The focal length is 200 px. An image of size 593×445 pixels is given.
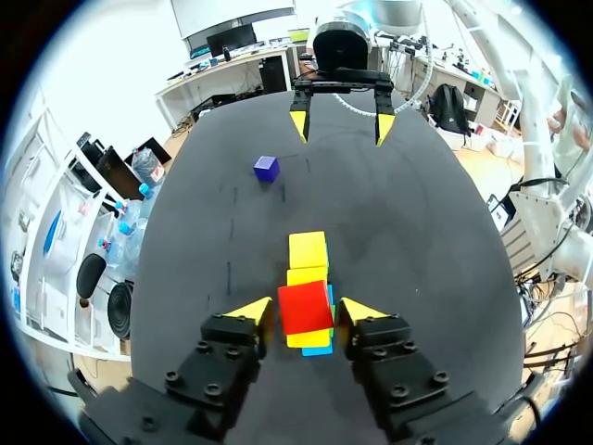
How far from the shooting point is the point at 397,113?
1.362 ft

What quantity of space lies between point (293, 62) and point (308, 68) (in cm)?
20.4

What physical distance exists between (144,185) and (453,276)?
1.362 m

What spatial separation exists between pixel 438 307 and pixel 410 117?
1.520 ft

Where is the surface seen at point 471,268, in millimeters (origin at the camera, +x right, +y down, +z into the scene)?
(249, 62, 210)

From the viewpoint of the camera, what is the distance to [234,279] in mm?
244

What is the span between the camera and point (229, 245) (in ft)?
0.891

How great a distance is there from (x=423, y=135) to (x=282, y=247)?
0.409 metres

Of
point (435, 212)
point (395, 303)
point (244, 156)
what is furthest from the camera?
point (244, 156)

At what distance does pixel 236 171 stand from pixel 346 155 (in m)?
0.212

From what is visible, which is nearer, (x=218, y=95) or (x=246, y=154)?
(x=246, y=154)

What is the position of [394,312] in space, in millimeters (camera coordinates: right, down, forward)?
(107, 104, 202)

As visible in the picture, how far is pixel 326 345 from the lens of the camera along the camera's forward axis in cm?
12.6

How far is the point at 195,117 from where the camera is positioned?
2.015 meters

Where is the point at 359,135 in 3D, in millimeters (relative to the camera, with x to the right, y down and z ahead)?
(115, -192, 369)

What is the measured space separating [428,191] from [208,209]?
383 millimetres

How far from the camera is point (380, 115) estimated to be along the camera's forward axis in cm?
19.0

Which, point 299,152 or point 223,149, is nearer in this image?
point 299,152

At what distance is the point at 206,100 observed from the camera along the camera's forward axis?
205.5cm

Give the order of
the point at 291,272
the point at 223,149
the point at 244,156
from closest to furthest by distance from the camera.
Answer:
1. the point at 291,272
2. the point at 244,156
3. the point at 223,149

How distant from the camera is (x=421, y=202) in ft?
0.901

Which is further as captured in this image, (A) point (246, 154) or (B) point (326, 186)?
(A) point (246, 154)

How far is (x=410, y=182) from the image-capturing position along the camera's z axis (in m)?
0.297
